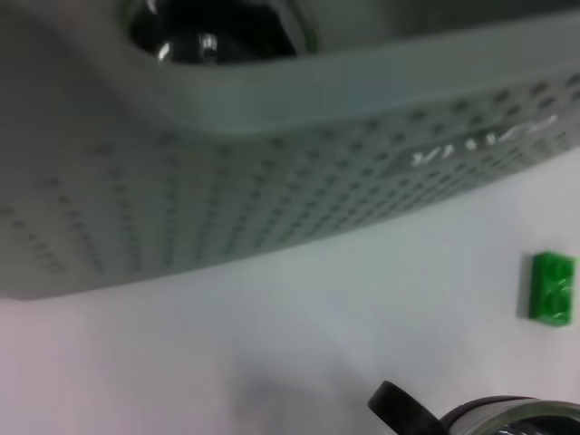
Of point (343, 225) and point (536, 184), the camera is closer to point (343, 225).
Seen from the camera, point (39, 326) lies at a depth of 219mm.
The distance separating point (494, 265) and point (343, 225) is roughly 97mm.
